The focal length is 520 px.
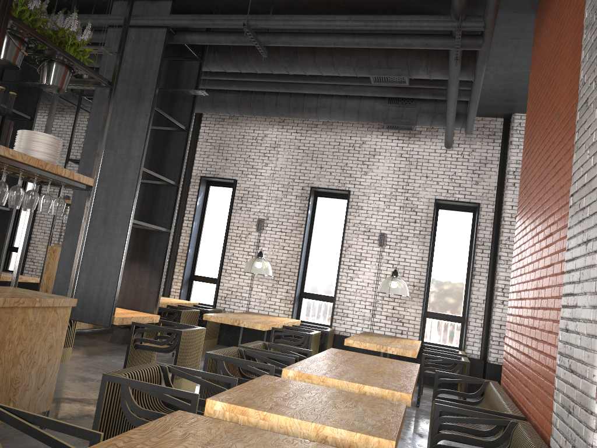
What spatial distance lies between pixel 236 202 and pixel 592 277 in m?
8.58

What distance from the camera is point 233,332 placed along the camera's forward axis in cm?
1020

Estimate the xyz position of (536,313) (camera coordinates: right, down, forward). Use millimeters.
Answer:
(1874, 787, 4067)

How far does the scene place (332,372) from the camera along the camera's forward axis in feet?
13.9

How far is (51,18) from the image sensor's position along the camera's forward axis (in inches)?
161

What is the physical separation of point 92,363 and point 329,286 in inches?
188

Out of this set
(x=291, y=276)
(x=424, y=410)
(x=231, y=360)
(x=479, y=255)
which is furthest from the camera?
(x=291, y=276)

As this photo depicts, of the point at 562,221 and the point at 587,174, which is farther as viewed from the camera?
the point at 562,221

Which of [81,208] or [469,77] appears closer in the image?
[81,208]

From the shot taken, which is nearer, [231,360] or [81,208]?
[231,360]

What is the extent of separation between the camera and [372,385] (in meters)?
3.90

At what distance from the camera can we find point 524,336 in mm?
4463

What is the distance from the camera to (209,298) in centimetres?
1081

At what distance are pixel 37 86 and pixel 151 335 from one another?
13.8ft

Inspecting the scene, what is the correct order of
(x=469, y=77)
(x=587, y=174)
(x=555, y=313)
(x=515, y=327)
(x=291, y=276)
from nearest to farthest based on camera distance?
(x=587, y=174), (x=555, y=313), (x=515, y=327), (x=469, y=77), (x=291, y=276)

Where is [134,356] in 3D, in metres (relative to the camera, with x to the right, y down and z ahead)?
(-1.89, 1.65, 5.97)

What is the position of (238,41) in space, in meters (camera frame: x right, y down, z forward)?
(-0.73, -2.09, 6.28)

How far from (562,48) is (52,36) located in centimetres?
407

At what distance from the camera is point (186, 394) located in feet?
9.78

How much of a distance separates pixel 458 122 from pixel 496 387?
4530mm

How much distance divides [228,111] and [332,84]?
2.19 metres

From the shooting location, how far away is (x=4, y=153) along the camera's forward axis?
3.44 m

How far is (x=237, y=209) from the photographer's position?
10660mm
